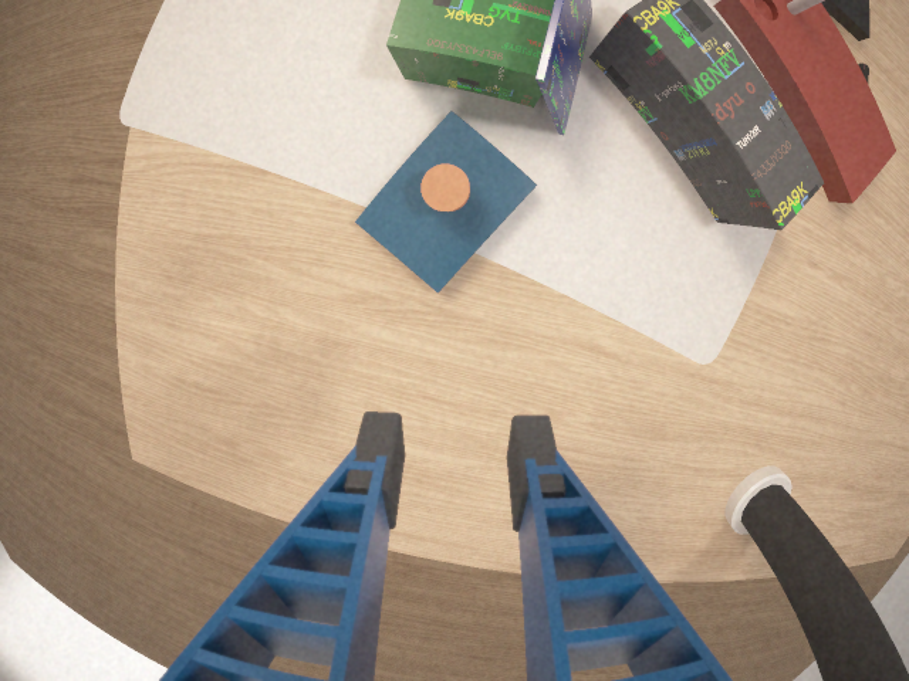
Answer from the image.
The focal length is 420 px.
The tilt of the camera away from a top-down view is 18 degrees.
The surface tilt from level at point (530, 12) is 0 degrees.
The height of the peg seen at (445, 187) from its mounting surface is 3.5 cm.
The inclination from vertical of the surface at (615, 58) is 0 degrees.
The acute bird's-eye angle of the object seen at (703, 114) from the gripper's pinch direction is 46 degrees.
